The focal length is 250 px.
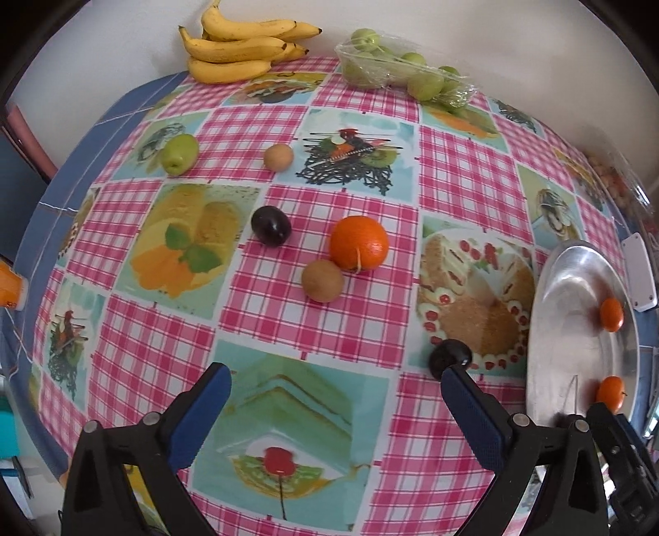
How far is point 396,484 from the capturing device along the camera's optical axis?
0.121m

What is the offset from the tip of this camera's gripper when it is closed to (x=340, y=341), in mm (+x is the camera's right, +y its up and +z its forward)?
(4, 4, 22)

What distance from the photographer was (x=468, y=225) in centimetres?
18.1

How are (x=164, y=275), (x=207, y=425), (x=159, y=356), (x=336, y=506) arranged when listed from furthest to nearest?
(x=164, y=275)
(x=159, y=356)
(x=336, y=506)
(x=207, y=425)

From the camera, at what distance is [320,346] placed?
5.96 inches

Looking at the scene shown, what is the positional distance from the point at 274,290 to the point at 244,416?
8.4 centimetres

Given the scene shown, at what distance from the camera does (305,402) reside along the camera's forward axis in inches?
5.49

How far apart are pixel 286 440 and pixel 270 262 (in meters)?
0.116

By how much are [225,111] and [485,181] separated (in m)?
0.301

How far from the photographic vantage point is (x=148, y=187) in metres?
0.193

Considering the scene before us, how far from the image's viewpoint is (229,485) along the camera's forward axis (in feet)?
0.385

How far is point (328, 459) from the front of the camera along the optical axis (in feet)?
0.419

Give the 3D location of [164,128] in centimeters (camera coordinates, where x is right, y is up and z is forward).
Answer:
(-22.4, 21.3, 22.6)

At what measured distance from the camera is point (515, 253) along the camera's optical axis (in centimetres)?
17.4

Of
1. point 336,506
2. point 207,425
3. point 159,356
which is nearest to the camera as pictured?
point 207,425

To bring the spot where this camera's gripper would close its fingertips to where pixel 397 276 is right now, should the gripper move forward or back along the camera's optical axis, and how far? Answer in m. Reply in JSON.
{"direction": "forward", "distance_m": 0.036}

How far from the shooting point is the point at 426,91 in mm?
218

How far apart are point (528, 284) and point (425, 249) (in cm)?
10.0

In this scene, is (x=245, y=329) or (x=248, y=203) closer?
(x=245, y=329)

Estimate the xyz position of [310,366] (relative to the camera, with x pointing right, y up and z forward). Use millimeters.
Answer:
(-14, -46, 147)

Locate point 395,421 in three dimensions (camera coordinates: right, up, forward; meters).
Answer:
(0.037, -0.080, 0.137)

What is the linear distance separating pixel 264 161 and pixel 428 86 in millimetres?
217

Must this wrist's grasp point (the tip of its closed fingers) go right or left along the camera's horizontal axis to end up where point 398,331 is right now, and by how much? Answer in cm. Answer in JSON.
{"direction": "right", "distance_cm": 4.1}

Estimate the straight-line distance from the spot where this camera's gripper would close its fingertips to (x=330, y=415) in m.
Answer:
0.040

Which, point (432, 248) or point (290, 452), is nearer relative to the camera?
point (290, 452)

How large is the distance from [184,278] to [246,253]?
0.051m

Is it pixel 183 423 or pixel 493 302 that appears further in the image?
pixel 493 302
